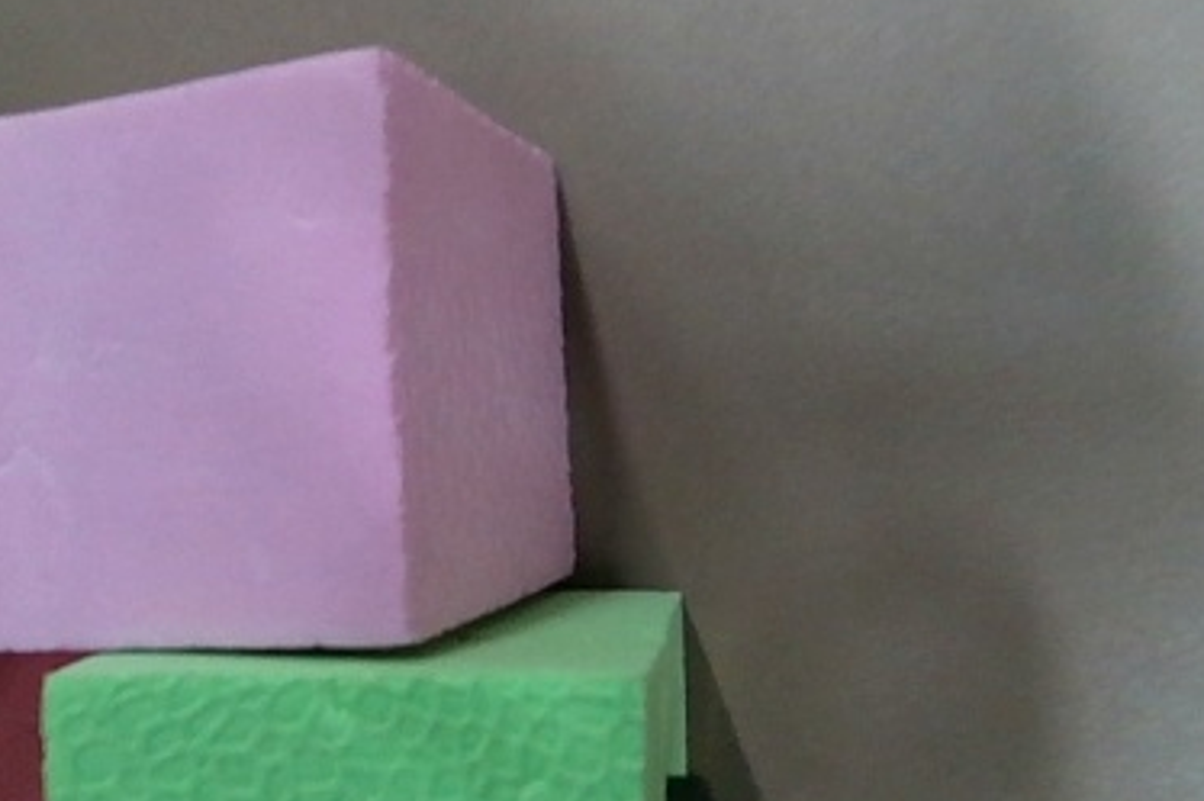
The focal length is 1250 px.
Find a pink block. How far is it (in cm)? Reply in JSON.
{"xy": [239, 332], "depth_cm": 12.1}
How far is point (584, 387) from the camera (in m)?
0.174
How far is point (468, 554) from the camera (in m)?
0.132
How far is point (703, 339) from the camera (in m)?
0.168
